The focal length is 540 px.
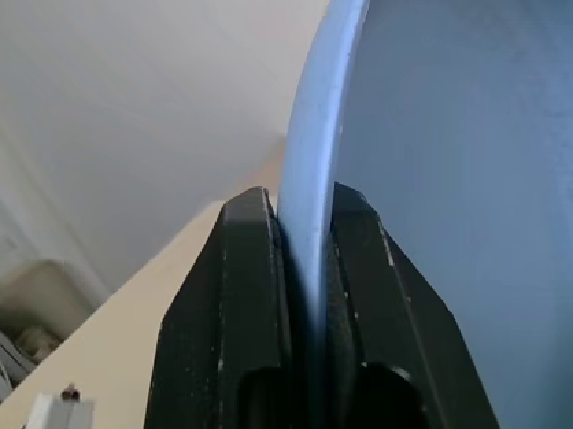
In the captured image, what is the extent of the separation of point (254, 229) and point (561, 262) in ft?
0.539

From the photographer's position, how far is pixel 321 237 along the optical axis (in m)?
0.072

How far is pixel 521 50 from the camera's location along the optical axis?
0.182 meters

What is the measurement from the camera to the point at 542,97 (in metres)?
0.195

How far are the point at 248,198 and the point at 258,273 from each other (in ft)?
0.056

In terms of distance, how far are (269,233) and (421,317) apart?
0.022 m

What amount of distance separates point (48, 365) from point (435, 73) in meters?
0.640

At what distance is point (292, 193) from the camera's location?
7.7cm

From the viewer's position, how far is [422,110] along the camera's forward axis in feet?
0.482

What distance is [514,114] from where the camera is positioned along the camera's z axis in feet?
0.615

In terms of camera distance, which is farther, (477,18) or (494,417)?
(477,18)

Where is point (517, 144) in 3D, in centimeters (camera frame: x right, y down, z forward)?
(7.8, -2.4, 19.0)

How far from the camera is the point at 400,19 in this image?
0.435 feet

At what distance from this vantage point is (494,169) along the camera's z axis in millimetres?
181

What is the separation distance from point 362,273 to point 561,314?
15.7 cm

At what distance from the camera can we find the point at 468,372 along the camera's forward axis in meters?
0.065

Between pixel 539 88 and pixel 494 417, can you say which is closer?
pixel 494 417

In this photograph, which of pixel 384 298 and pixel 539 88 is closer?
pixel 384 298

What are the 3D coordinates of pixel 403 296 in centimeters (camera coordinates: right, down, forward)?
(1.4, 1.0, 6.8)

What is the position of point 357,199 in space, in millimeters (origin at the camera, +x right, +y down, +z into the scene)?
(10, -2, 81)

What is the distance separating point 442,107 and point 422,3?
0.030 m
